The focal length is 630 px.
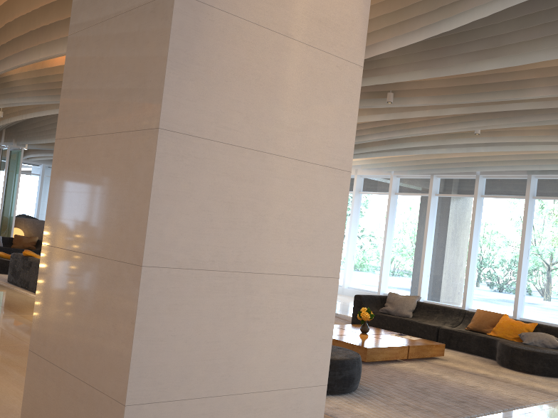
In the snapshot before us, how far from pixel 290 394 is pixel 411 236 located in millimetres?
13641

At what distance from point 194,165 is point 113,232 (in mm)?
524

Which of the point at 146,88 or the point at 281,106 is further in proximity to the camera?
the point at 281,106

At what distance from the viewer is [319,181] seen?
11.6ft

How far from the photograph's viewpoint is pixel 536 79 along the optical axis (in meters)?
7.38

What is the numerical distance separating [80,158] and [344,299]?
1361 cm

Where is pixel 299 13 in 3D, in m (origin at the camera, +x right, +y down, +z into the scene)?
(0.11, -1.04, 3.39)

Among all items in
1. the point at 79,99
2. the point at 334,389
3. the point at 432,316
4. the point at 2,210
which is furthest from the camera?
the point at 2,210

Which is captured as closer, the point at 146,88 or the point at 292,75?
the point at 146,88

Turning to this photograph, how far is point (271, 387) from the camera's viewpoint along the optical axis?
11.1 ft

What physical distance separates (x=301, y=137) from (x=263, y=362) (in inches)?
48.1

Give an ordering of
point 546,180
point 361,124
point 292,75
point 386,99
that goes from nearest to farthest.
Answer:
point 292,75, point 386,99, point 361,124, point 546,180

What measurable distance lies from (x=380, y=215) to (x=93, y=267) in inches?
584

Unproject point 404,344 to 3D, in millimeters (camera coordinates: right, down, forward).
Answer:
(1651, 1786, 8161)

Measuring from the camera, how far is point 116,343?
2.98 m

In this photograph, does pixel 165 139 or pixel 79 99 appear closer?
pixel 165 139

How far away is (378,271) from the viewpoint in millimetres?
17415

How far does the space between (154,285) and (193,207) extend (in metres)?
0.41

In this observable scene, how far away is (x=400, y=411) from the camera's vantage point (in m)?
5.56

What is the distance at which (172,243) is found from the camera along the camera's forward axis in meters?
2.97

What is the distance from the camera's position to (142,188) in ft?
9.70

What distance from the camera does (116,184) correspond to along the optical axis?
3.17m

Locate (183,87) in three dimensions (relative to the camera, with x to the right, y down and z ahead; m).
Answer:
(-0.44, -0.56, 2.98)
